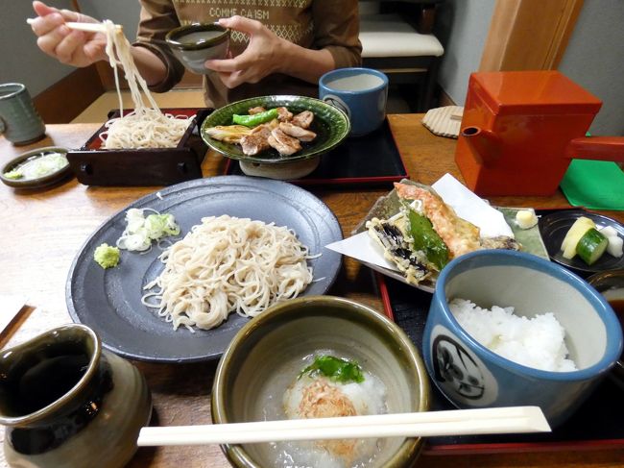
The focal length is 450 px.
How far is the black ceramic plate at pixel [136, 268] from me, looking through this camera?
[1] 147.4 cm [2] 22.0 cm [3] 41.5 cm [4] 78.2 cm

[3]

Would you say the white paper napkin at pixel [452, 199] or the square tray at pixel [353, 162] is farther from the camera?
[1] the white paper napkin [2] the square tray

[2]

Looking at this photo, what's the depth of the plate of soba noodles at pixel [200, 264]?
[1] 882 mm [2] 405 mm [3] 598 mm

[2]

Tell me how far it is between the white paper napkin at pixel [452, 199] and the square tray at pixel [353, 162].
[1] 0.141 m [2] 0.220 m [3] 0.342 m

[1]

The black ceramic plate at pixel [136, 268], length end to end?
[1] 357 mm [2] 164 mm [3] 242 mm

[3]

